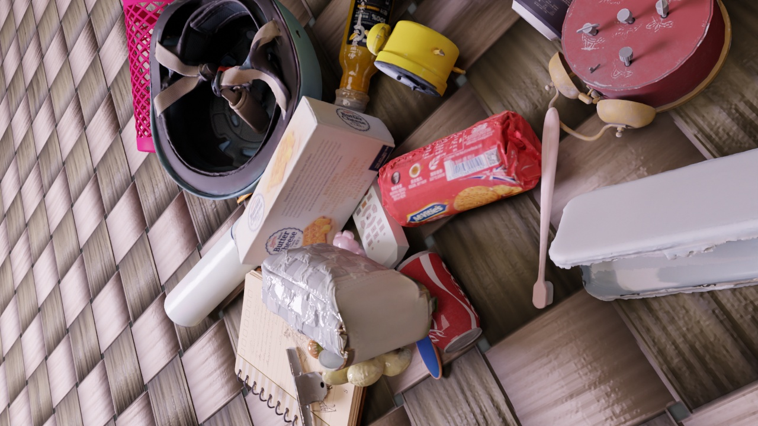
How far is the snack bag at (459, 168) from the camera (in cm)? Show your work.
Opposite edges: (382, 199), (540, 142)
Physical size across the view ≈ 16.8 cm
Size in pixels = √((540 − 382)² + (199 − 142)²) = 168 px
Focal length ≈ 540 px
Distance from the camera = focal length × physical size ÷ size in pixels = 540 × 16.8 ÷ 168 = 54.0 cm
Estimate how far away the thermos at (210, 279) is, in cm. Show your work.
Opposite edges: (239, 222), (164, 301)
Physical size across the view ≈ 15.7 cm
Size in pixels = √((239 − 164)² + (301 − 222)²) = 109 px
Distance from the camera = focal length × physical size ÷ size in pixels = 540 × 15.7 ÷ 109 = 77.8 cm
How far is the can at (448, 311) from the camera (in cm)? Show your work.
Opposite edges: (413, 254), (465, 347)
Physical size across the view ≈ 10.8 cm
Size in pixels = √((465 − 413)² + (347 − 254)²) = 107 px
Distance from the camera = focal length × physical size ÷ size in pixels = 540 × 10.8 ÷ 107 = 54.5 cm
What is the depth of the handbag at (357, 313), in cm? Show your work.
Opposite edges: (262, 299), (433, 300)
Physical size across the view ≈ 17.2 cm
Size in pixels = √((433 − 262)² + (300 − 299)²) = 171 px
Distance from the camera = focal length × physical size ÷ size in pixels = 540 × 17.2 ÷ 171 = 54.3 cm
